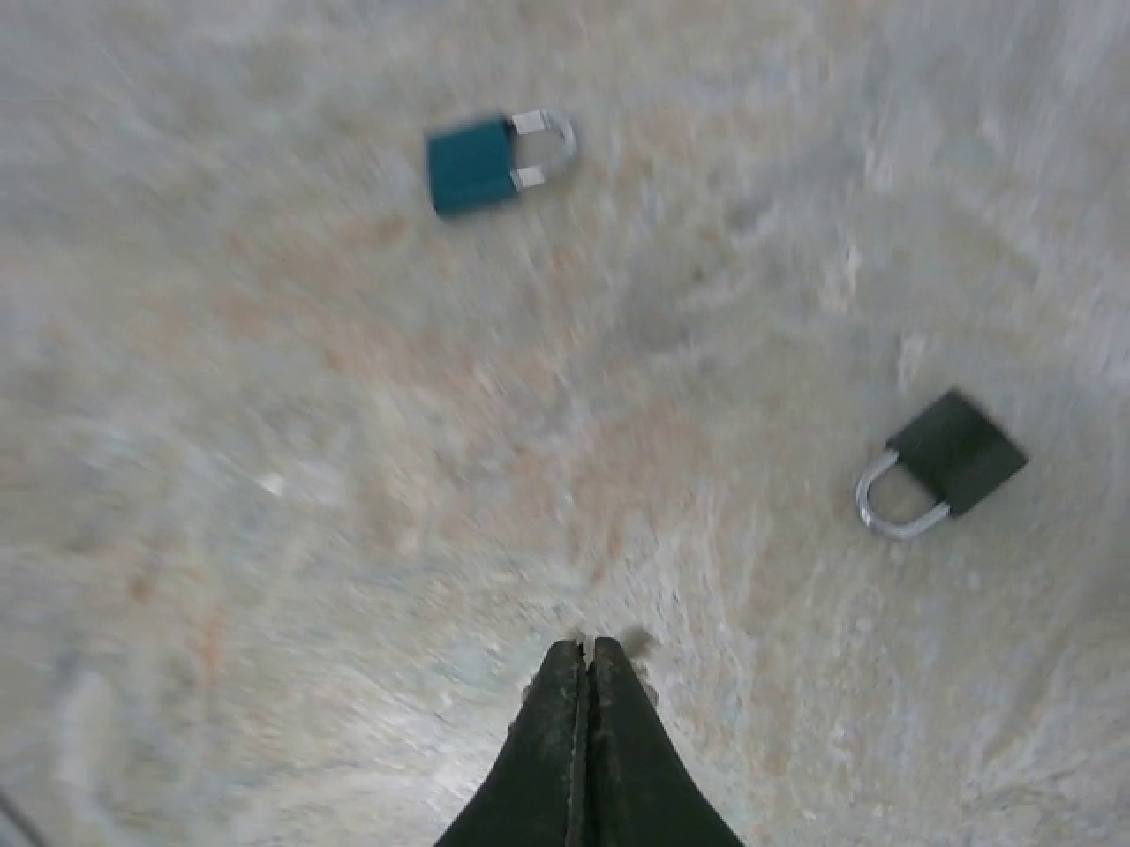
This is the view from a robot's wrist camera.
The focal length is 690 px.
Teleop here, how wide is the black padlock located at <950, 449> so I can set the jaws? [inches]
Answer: 1.2 in
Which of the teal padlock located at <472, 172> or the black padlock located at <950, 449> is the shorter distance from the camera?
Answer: the black padlock
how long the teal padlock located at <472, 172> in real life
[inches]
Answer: 2.5 in
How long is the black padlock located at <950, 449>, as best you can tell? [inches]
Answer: 1.9 in
